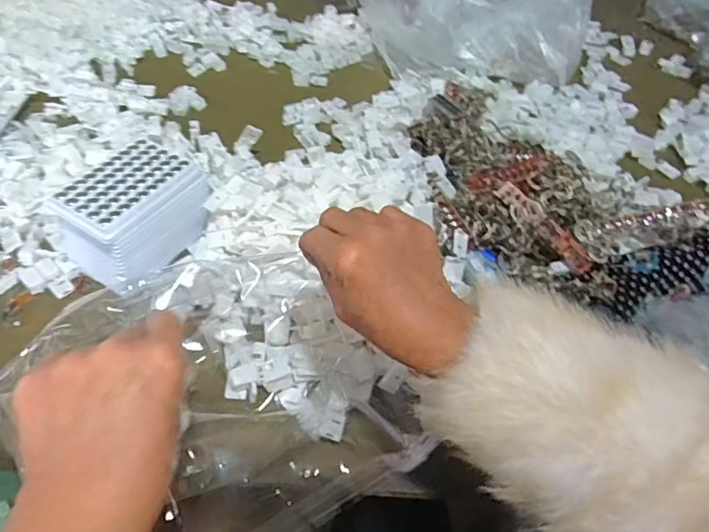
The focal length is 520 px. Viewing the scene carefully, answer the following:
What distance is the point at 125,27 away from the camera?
877 millimetres

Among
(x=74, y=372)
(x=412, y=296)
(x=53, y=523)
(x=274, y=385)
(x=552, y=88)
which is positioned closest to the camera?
(x=53, y=523)

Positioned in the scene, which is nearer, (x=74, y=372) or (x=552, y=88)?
(x=74, y=372)

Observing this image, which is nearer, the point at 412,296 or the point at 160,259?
the point at 412,296

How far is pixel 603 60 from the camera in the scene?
96.4 cm

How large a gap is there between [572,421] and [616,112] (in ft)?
2.259

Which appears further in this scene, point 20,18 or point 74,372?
point 20,18

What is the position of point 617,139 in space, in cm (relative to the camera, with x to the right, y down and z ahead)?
(37.4, -18.2, 75.1)

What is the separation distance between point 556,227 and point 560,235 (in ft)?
0.035

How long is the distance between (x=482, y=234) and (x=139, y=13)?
74.2 cm

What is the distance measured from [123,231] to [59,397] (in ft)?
0.947

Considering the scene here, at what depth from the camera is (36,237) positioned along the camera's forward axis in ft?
1.880

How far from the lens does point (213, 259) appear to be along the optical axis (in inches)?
20.95

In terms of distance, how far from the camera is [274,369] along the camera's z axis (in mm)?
480

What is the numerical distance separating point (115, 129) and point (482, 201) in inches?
19.39

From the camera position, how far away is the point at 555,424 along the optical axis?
29.5 centimetres

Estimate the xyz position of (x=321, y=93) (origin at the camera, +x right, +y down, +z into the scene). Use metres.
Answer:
(-0.055, -0.286, 0.846)

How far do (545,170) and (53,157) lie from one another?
0.607 meters

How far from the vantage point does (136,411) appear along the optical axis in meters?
0.242

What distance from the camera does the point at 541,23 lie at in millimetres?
871

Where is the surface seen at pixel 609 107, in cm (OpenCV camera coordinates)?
(40.3, -25.2, 82.8)

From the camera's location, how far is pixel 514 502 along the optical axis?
0.325 metres

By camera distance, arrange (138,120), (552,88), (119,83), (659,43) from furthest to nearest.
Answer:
(659,43), (552,88), (119,83), (138,120)
